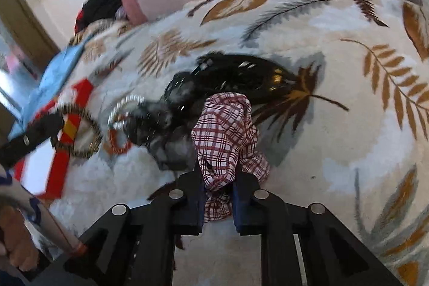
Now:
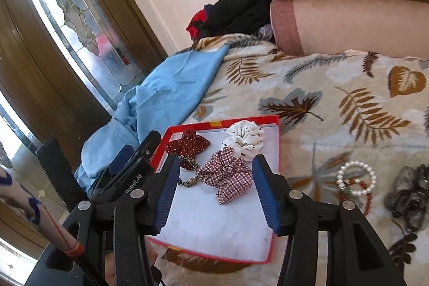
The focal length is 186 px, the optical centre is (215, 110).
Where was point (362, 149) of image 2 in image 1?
[144, 83]
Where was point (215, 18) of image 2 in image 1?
[88, 13]
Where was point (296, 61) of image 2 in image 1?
[134, 29]
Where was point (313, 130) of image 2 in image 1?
[111, 81]
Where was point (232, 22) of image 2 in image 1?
[98, 12]
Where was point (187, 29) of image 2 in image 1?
[74, 28]
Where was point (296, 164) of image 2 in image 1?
[91, 113]
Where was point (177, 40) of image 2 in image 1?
hidden
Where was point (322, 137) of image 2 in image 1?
[115, 84]
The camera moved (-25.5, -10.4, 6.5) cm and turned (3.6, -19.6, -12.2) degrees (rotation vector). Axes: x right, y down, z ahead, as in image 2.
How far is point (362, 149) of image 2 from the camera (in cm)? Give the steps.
Match in image 1: (144, 83)
Lens distortion: too large to triangulate
Estimated depth ≈ 23.6 cm
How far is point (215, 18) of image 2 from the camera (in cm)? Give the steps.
Match in image 1: (88, 13)
Lens distortion: too large to triangulate
Estimated depth ≈ 76.1 cm
